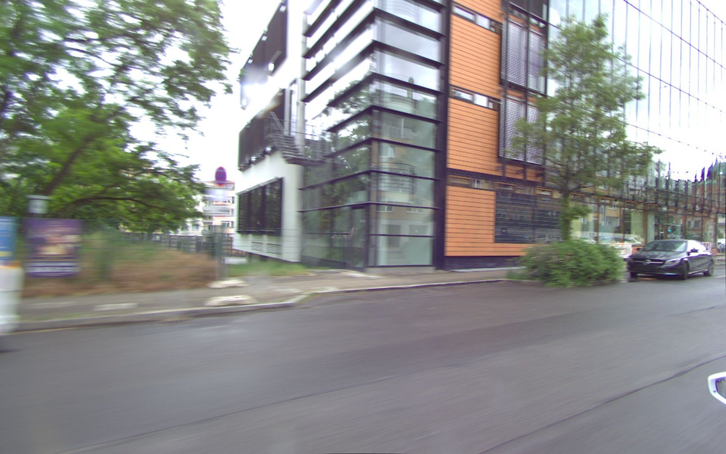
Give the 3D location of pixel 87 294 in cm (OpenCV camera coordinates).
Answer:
(-606, 134, 811)

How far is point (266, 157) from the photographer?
913 inches

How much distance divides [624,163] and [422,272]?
744 centimetres

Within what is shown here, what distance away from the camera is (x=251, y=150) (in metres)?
24.7

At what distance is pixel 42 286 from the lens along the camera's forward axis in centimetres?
799

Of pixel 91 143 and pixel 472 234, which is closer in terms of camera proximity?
pixel 472 234

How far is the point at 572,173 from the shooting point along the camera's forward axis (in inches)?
498

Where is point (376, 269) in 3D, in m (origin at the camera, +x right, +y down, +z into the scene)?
(0.36, 1.31, 12.94)

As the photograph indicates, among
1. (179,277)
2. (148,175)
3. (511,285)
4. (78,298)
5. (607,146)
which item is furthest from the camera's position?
(148,175)

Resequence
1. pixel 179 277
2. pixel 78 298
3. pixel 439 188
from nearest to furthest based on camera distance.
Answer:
pixel 78 298 → pixel 179 277 → pixel 439 188

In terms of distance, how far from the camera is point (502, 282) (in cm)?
1207

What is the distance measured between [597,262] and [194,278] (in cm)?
1185

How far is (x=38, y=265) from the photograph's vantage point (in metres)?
7.76

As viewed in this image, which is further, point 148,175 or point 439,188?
point 148,175

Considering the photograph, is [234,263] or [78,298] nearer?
[78,298]

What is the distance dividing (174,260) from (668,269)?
16793 mm

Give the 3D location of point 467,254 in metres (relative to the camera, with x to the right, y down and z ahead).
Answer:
(4.13, 0.95, 15.12)

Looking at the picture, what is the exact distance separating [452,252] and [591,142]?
5992 mm

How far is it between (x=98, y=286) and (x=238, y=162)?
20991 millimetres

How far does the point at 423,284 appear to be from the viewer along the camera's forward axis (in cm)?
1086

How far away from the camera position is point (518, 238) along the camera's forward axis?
16.9 metres

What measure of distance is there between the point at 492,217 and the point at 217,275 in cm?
1129

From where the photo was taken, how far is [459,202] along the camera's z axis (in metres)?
14.9
